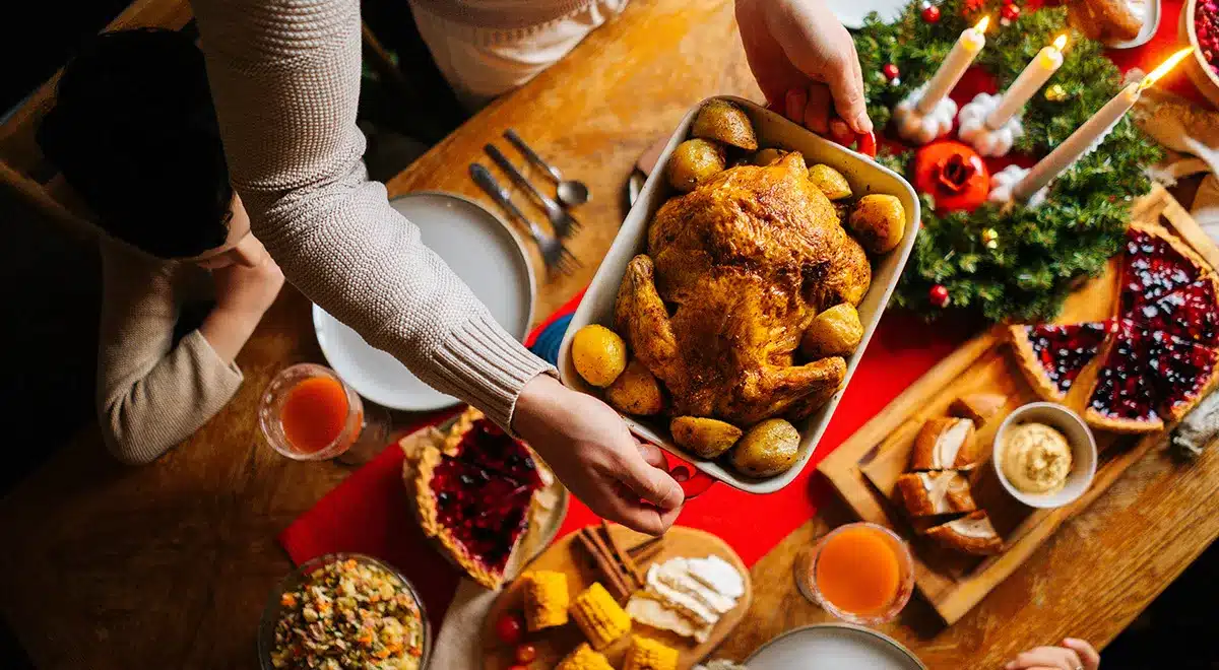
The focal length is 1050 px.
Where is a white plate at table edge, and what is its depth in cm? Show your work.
Position in the image: (438, 397)
Endpoints: (353, 388), (516, 231)
Size in pixels = √((516 − 353)² + (388 − 231)²) = 226 px
Physical size ≈ 26.2 cm
Distance from the camera = focal length × physical size / size in pixels = 1050 × 26.2 / 226 = 121.7 cm
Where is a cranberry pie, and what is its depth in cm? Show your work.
Position in the image: (476, 494)
Endpoints: (471, 408), (483, 585)
Size in pixels = √((483 − 471)² + (585 − 408)²) = 177 px
Physical size ≈ 19.8 cm
Distance from the camera = focal length × physical size / size in pixels = 1050 × 19.8 / 177 = 117.5 cm
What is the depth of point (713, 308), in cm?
95.2
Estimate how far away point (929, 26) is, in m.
1.270
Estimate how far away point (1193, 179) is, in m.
1.298
